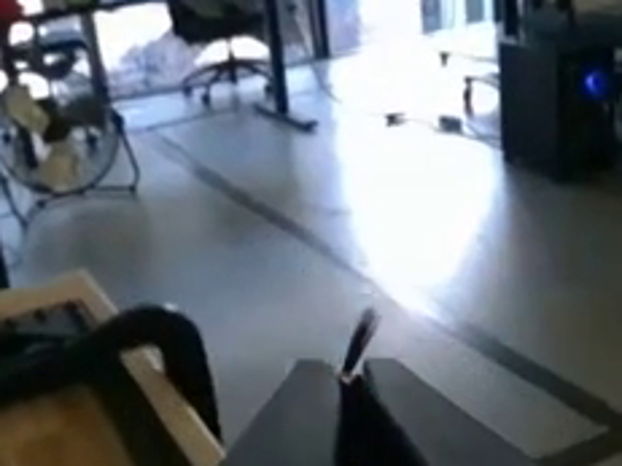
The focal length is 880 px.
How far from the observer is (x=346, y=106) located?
15.114 feet

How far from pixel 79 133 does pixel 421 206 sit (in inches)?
62.35

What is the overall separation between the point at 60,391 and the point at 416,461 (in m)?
0.474

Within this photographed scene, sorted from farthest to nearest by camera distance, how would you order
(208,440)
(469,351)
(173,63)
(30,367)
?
(173,63), (469,351), (30,367), (208,440)

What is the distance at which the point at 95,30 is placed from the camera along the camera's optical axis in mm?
4408

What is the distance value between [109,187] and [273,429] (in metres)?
3.802

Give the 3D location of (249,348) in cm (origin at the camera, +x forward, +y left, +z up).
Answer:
(233.3, 16.7, -30.8)

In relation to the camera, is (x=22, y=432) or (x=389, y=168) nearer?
(x=22, y=432)

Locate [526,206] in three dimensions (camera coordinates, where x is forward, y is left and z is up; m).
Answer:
(3.112, -0.752, 0.094)

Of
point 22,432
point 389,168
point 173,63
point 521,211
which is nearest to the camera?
point 22,432

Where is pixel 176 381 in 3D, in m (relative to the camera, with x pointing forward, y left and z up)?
(0.519, 0.081, -0.088)

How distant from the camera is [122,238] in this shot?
3190 mm

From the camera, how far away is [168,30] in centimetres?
467.3

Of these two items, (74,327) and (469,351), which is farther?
(469,351)

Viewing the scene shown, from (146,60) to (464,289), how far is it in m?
2.715

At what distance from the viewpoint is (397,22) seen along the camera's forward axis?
200.37 inches

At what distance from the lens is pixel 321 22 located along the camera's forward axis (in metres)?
4.966

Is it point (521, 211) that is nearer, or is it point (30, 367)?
point (30, 367)

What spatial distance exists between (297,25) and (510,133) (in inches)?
76.20

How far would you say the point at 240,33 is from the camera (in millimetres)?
4662

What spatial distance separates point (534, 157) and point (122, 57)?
229.4cm

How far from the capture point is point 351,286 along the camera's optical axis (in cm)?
263.4

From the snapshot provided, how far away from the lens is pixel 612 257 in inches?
103.91
